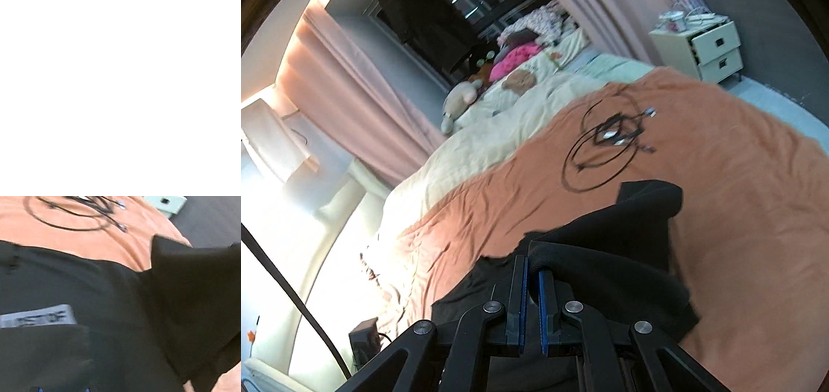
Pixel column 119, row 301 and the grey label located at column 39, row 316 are 13.6 cm apart.
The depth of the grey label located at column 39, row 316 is 28.0 cm.
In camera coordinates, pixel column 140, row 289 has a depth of 40.8 cm.
